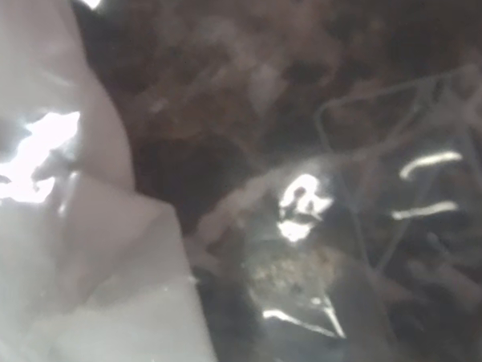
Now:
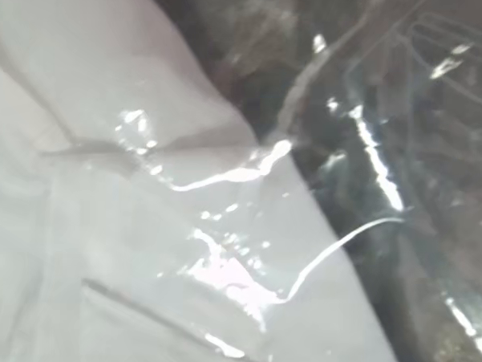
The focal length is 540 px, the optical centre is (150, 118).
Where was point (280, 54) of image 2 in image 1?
[234, 132]
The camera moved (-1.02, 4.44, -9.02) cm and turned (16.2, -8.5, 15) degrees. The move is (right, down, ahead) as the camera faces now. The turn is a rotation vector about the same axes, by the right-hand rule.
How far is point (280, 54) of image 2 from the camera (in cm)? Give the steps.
In image 1: (234, 132)
Lens distortion: small
Without the rotation = (234, 132) rotated by (-16.2, 8.5, -15) degrees = (346, 256)
Parallax in y = 256 - 54 = 202 px
Pixels from centre = 256 - 118 = 138 px
Depth = (focal length * move down - pixels from centre * move ahead) / parallax = (540 * 4.44 - 138 * (-9.02)) / 202 = (2397.6 - (-1244.76)) / 202 = 3642.36 / 202 = 18.0 cm
